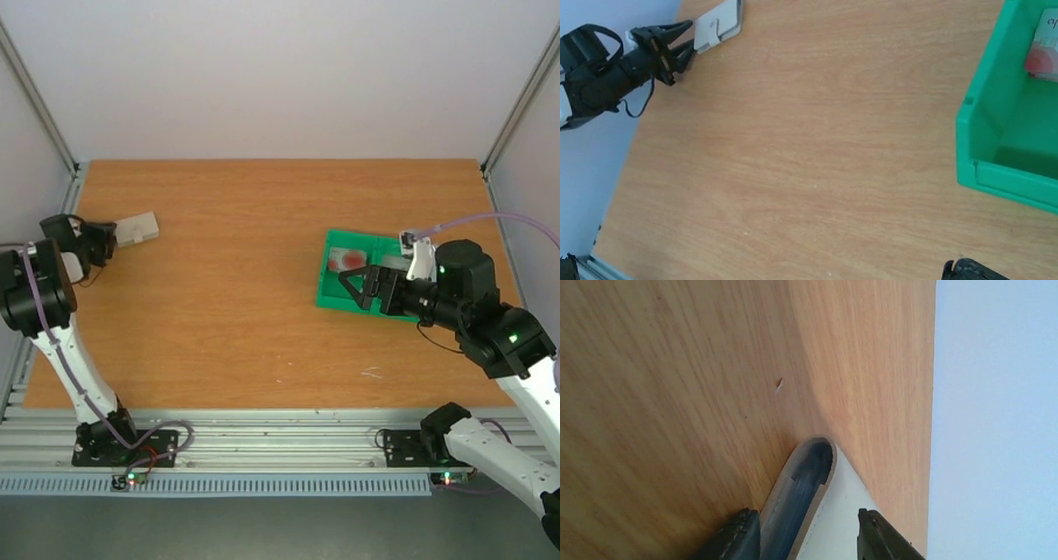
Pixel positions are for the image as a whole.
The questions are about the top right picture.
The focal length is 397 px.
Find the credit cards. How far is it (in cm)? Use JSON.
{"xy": [1057, 45], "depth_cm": 31.6}
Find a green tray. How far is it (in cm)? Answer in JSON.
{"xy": [1001, 173], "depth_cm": 29.7}
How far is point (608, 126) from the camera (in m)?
0.82
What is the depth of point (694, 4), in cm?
79.4
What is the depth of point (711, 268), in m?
0.53
